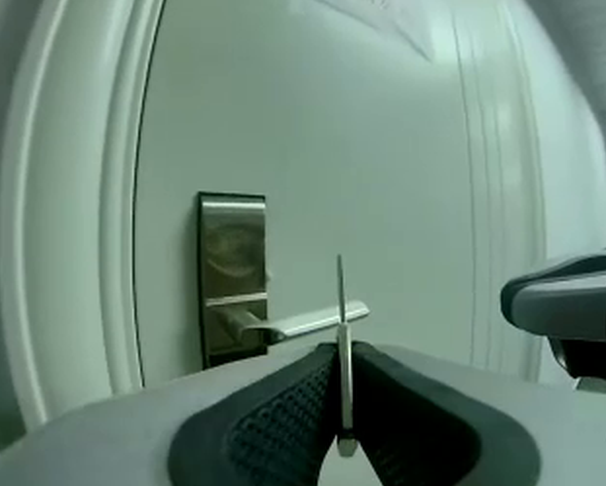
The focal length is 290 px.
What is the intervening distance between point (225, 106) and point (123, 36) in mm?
122

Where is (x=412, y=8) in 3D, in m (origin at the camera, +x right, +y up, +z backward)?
(0.202, 0.441, -0.428)

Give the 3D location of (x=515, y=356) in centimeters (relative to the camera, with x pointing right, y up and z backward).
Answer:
(56.4, -32.6, -67.2)

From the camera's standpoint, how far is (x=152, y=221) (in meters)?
0.258

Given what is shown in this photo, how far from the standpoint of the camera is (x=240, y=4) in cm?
27.7

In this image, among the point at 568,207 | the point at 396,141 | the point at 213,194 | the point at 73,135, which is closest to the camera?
the point at 73,135

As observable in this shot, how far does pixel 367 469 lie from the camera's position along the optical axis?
1.302ft

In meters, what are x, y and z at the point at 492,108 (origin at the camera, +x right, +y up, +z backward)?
(0.457, 0.318, -0.579)

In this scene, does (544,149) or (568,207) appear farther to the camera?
(568,207)

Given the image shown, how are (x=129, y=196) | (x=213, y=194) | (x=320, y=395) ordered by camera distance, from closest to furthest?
(x=320, y=395) < (x=129, y=196) < (x=213, y=194)

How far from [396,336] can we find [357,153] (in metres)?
0.275

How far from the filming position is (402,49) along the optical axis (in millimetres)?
415

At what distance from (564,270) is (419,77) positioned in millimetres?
432

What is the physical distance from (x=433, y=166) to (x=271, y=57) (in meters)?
0.319

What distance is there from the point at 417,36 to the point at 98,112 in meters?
0.525

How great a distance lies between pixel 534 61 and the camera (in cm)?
82.5

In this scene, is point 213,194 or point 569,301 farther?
point 213,194

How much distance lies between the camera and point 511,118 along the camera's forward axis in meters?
0.637

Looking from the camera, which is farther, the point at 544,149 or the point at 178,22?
the point at 544,149

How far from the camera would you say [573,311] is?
114mm

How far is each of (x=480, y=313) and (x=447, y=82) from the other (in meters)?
0.481

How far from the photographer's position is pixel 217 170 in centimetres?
28.5

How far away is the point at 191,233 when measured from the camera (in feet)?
0.908
